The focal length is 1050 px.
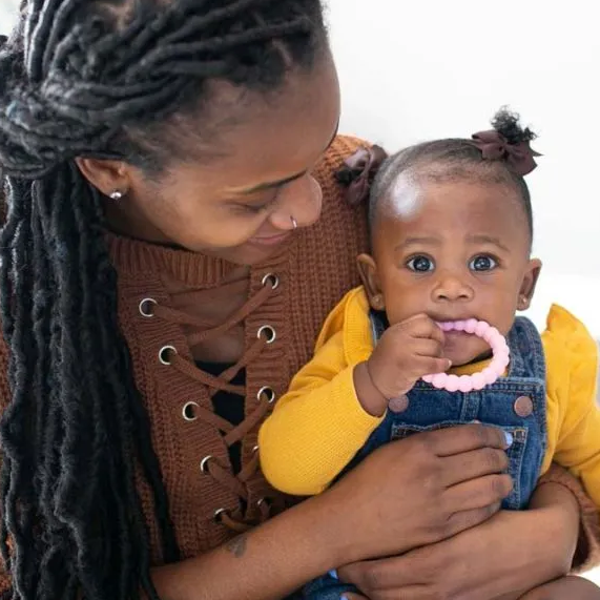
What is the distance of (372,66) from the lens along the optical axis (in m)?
2.20

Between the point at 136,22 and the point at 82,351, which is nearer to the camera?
the point at 136,22

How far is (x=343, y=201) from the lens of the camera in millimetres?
1243

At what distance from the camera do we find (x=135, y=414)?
1.10 m

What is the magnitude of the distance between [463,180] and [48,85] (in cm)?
45

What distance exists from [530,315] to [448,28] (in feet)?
1.99

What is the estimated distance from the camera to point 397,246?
3.68 feet

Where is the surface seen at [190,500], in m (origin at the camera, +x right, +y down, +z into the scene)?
(-0.12, 0.22, 1.13)

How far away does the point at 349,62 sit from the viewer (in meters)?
2.21

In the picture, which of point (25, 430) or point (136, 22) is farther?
point (25, 430)

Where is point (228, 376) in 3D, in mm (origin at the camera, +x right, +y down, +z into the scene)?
(-77, 82, 1132)

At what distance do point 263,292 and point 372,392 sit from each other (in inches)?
7.6

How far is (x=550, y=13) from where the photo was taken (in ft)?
6.74

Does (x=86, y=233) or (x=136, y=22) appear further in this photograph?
(x=86, y=233)

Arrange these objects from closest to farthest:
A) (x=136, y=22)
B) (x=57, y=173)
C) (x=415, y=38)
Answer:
(x=136, y=22) → (x=57, y=173) → (x=415, y=38)

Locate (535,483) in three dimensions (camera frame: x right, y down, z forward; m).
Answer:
(0.26, 0.21, 1.19)

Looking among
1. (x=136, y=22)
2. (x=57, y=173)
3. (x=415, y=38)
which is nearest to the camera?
(x=136, y=22)

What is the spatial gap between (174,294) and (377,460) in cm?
28

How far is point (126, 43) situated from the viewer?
86 centimetres

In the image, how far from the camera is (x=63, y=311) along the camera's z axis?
3.31 feet

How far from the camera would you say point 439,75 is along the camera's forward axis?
7.10 ft

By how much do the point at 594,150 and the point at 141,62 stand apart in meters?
1.45

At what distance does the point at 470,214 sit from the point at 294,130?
0.26 m
